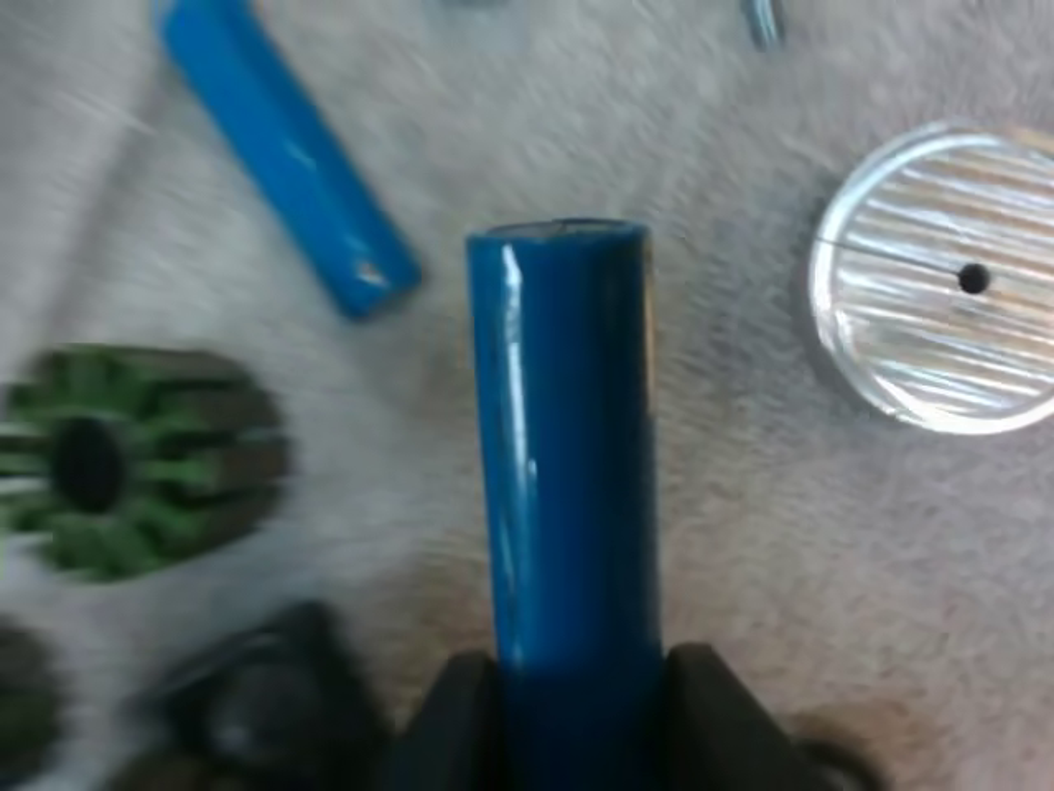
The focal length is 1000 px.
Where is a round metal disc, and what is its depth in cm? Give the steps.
Location: (939, 272)
Edges: (931, 124), (931, 430)
Apparent size = 430 - 124 = 306 px
True size ≈ 4.9 cm
Distance = focal length · true size / apparent size = 1000 · 4.9 / 306 = 16.0 cm
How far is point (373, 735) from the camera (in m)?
0.20
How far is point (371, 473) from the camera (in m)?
0.20
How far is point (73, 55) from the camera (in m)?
0.20
